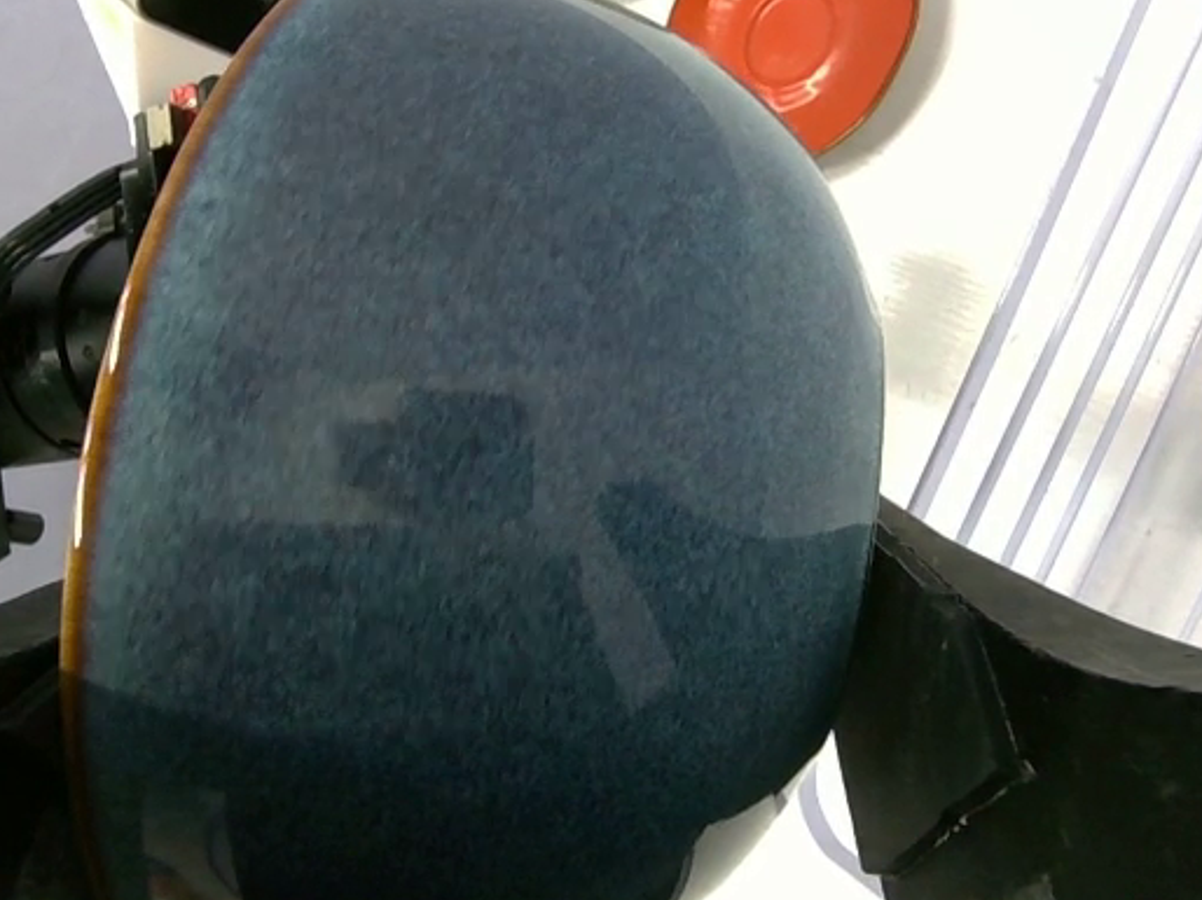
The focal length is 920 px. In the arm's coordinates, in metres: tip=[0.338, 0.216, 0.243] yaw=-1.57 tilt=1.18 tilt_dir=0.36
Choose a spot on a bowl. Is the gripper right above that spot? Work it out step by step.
Bowl: at (489, 440)
Going straight down, the gripper lands at: (1021, 504)
Gap right in the image ≈ 0.049 m, ignoring height (the point only appears left of the landing spot because of the viewpoint)
Gap up in the image ≈ -0.001 m
Image right, in the arm's axes = (cos(yaw), sin(yaw)) = (cos(-1.57), sin(-1.57)) = (0.001, -1.000)
Image up, in the arm's axes = (-sin(yaw), cos(yaw)) = (1.000, 0.001)
Move = gap right * image right + gap up * image up = 0.049 * (0.001, -1.000) + (-0.001) * (1.000, 0.001) = (-0.001, -0.049) m
Target = tip + move = (0.338, 0.216) + (-0.001, -0.049) = (0.337, 0.167) m
Length of the move = sqrt((-0.001)^2 + (-0.049)^2) = 0.049 m
Lined up (within 0.02 m)? 0.049 >= 0.02, so no
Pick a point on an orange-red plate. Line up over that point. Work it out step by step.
Orange-red plate: at (798, 8)
Going straight down, the gripper lands at: (1021, 504)
Gap right in the image ≈ -0.068 m
Gap up in the image ≈ 0.205 m
Image right, in the arm's axes = (cos(yaw), sin(yaw)) = (cos(-1.57), sin(-1.57)) = (0.001, -1.000)
Image up, in the arm's axes = (-sin(yaw), cos(yaw)) = (1.000, 0.001)
Move = gap right * image right + gap up * image up = -0.068 * (0.001, -1.000) + 0.205 * (1.000, 0.001) = (0.205, 0.068) m
Target = tip + move = (0.338, 0.216) + (0.205, 0.068) = (0.543, 0.284) m
Length of the move = sqrt(0.205^2 + 0.068^2) = 0.216 m
Lined up before moving (within 0.02 m)? 0.216 >= 0.02, so no
